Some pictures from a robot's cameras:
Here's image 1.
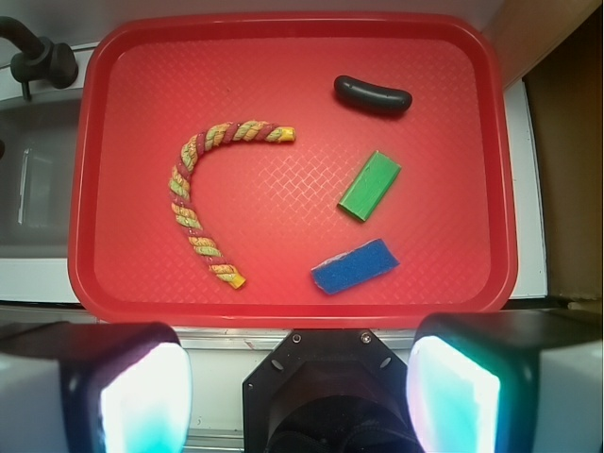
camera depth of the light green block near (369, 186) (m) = 0.280
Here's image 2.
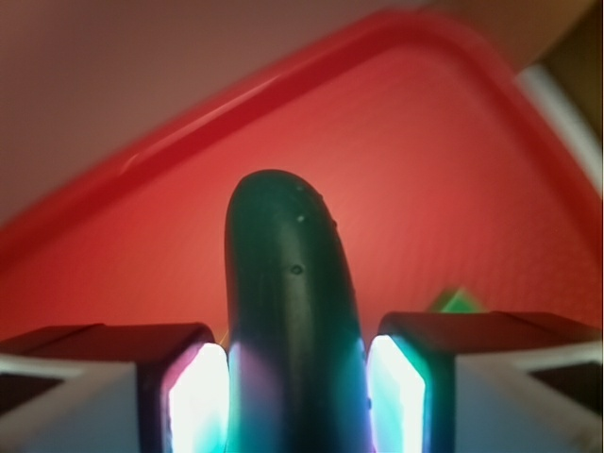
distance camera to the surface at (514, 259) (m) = 0.180
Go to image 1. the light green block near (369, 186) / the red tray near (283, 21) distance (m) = 0.187
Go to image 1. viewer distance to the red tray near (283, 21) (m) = 0.300
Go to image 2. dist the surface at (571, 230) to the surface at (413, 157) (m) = 0.111
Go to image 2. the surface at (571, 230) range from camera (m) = 0.181
